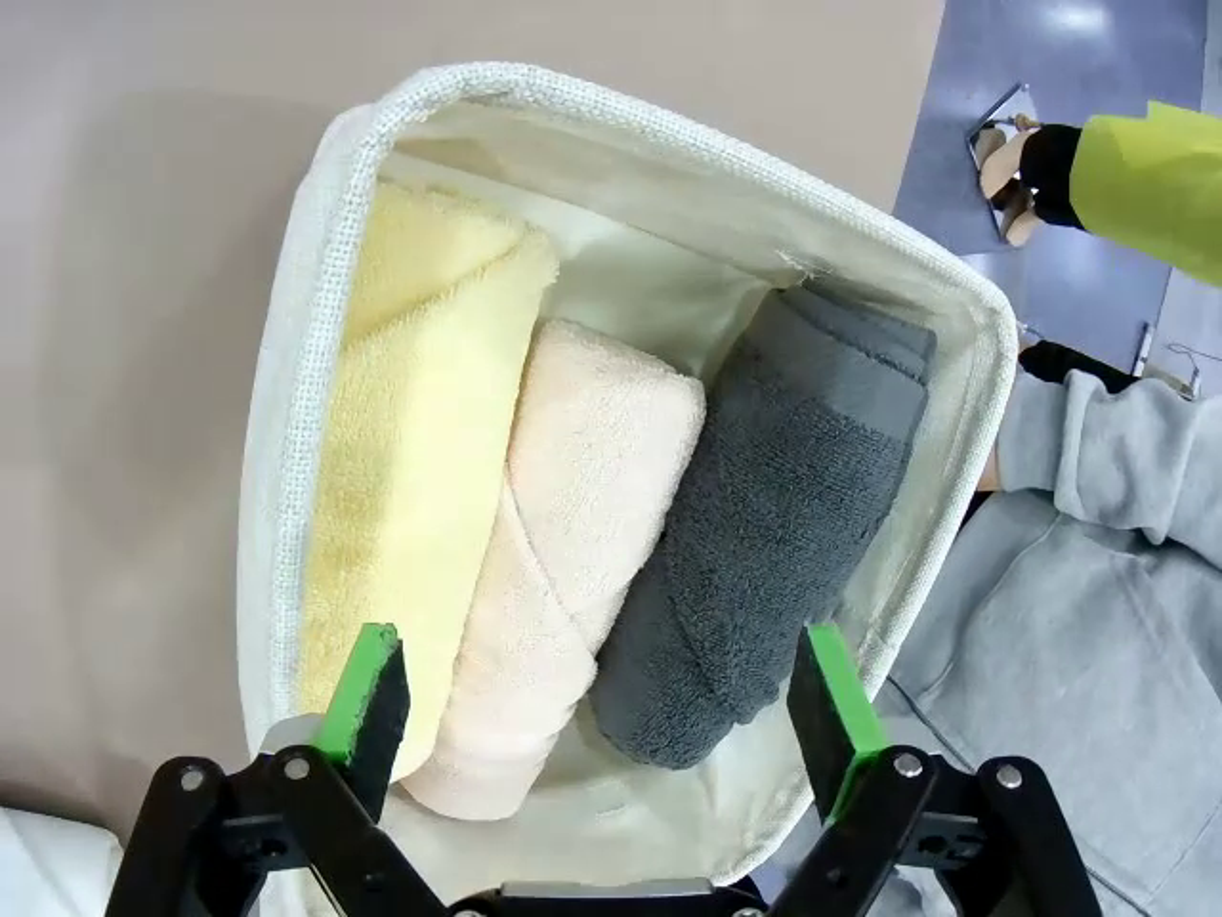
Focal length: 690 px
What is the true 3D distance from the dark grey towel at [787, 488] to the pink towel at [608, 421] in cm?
The direct distance between the dark grey towel at [787, 488] and the pink towel at [608, 421] works out to 6.6cm.
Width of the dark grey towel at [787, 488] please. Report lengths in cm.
To grasp the dark grey towel at [787, 488], the gripper must open about 7.2cm.
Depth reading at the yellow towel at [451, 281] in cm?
The camera's distance to the yellow towel at [451, 281] comes out to 18.6cm.
